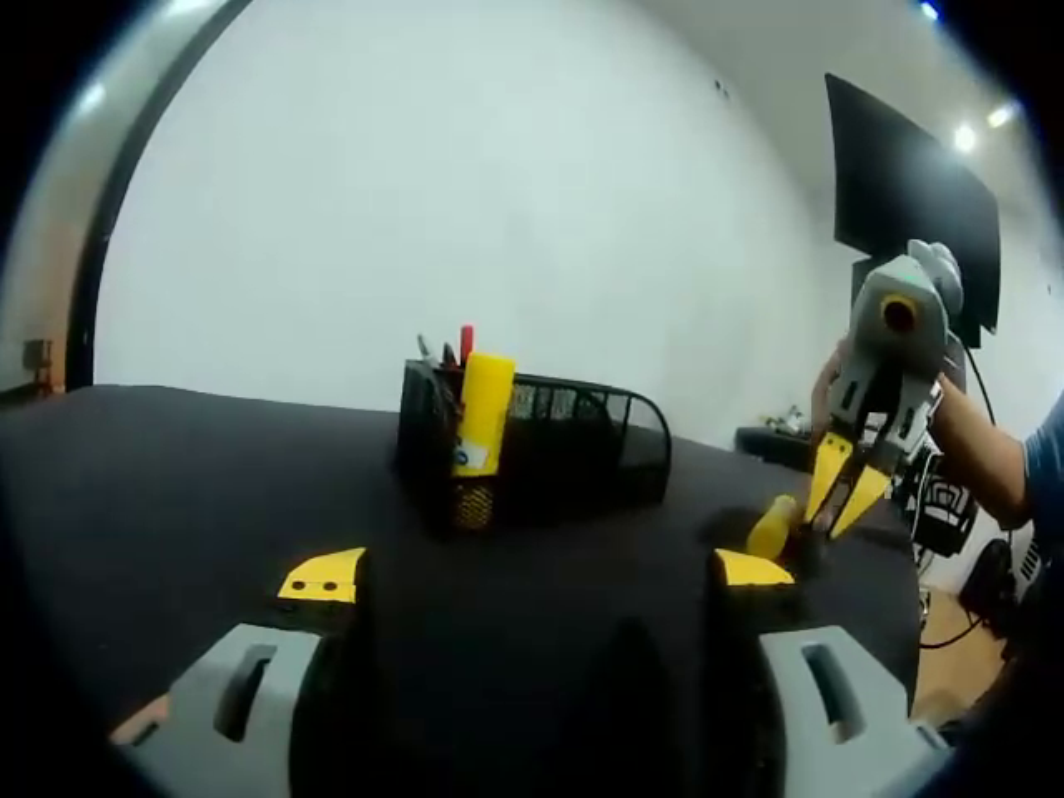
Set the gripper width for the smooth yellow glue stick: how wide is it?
2.8cm
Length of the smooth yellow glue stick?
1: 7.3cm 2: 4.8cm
1
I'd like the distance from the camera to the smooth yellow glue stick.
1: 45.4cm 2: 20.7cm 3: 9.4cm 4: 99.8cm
2
